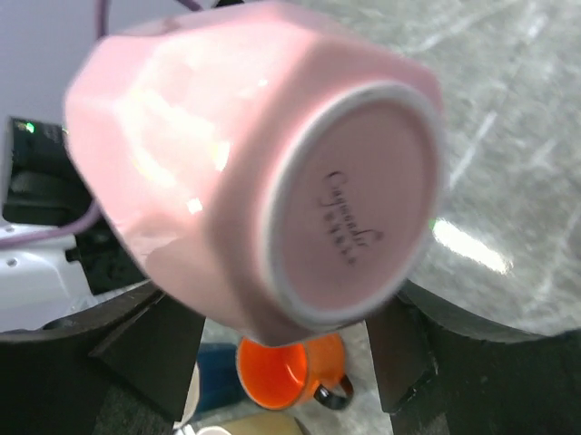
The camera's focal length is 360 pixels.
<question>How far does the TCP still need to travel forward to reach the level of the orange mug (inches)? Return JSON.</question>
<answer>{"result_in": 1.3}</answer>
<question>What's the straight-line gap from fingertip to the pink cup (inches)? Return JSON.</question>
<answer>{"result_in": 4.0}</answer>
